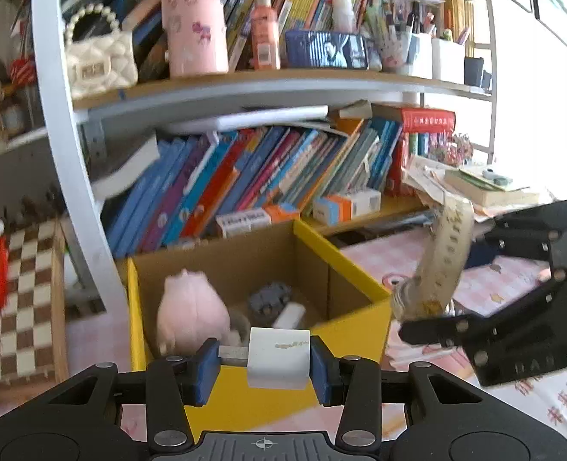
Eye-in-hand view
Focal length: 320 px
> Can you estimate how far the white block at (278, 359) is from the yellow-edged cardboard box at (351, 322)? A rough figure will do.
15 cm
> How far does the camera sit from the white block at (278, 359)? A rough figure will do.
13 cm
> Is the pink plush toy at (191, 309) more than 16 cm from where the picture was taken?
yes
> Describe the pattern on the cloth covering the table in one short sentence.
The cloth has a floral pattern.
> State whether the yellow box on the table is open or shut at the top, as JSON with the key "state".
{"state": "open"}
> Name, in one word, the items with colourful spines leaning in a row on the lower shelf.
Books
